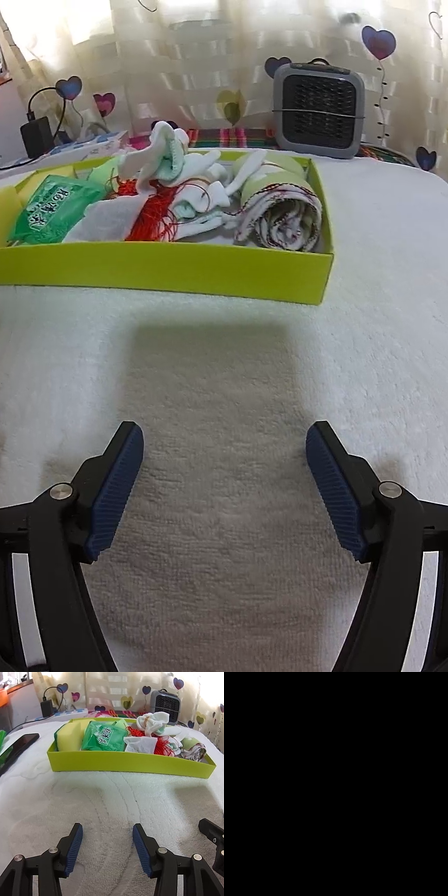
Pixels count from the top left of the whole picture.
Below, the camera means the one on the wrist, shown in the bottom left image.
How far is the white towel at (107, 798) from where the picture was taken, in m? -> 0.146 m
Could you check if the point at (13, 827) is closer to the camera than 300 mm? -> Yes
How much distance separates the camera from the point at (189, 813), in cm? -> 13.6 cm
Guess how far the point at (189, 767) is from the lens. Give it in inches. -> 6.6 in
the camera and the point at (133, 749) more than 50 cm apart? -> No
